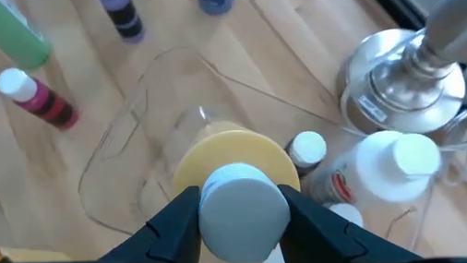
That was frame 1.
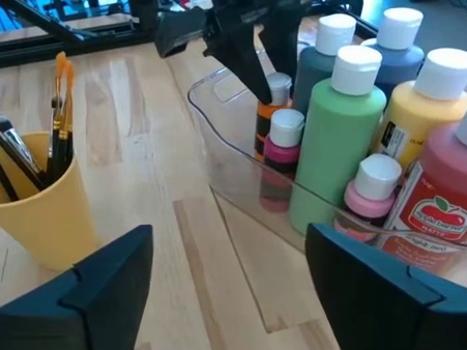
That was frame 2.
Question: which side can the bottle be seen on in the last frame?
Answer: Right

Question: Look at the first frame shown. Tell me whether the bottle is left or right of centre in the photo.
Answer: Left

